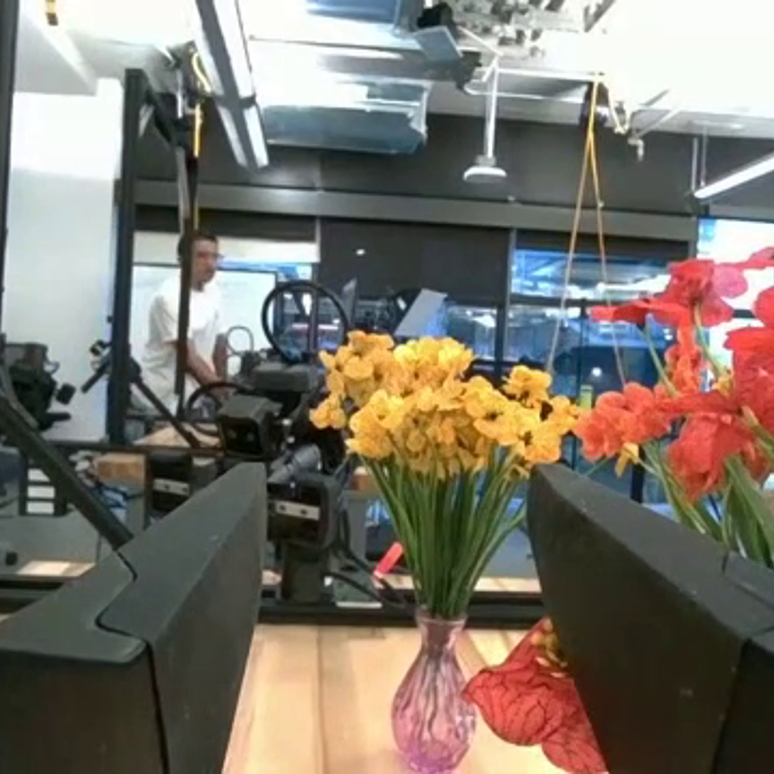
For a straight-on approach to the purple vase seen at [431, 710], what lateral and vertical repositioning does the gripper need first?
Shift 4.7cm to the right and 33.1cm down.

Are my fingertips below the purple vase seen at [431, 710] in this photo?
No.

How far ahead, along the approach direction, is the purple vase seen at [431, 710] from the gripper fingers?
Approx. 27.9cm.

